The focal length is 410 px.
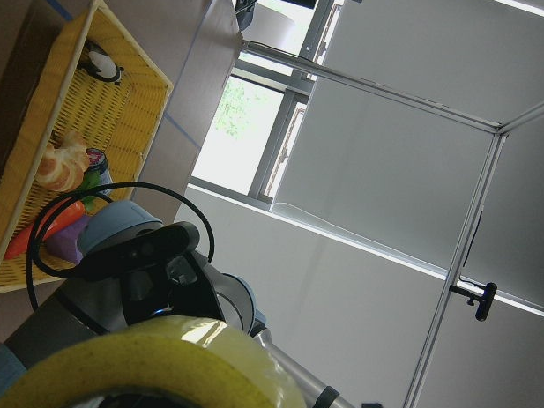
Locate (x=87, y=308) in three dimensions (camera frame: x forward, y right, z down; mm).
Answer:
(357, -161, 92)

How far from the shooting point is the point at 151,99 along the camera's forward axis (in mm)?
772

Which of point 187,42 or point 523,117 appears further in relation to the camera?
point 523,117

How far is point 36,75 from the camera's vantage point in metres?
0.536

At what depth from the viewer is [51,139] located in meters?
0.606

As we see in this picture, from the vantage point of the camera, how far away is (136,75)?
0.722 m

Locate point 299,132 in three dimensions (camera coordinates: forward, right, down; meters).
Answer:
(2.535, 0.169, -0.443)

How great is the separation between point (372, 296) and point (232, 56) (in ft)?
5.568

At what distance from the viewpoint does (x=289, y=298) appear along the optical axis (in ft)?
8.223

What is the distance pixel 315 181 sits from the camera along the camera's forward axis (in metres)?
2.523

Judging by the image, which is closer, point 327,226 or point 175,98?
point 175,98

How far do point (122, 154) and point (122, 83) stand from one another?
13.0cm

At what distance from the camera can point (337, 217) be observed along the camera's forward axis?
2.510m

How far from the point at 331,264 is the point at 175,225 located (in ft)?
7.461

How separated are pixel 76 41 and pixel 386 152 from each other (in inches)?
86.79

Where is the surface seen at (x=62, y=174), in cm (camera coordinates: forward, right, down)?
(58.1, -29.8, -4.3)

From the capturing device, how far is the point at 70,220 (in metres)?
0.655

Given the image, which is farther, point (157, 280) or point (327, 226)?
point (327, 226)

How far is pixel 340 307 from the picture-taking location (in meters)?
2.478

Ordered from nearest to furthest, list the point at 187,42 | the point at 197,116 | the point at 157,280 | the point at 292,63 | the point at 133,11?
the point at 157,280 < the point at 133,11 < the point at 187,42 < the point at 197,116 < the point at 292,63

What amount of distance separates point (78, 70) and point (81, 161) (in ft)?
0.447

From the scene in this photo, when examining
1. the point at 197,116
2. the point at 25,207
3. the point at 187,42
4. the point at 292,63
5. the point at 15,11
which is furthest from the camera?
the point at 292,63

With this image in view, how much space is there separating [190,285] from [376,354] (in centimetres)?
240.5
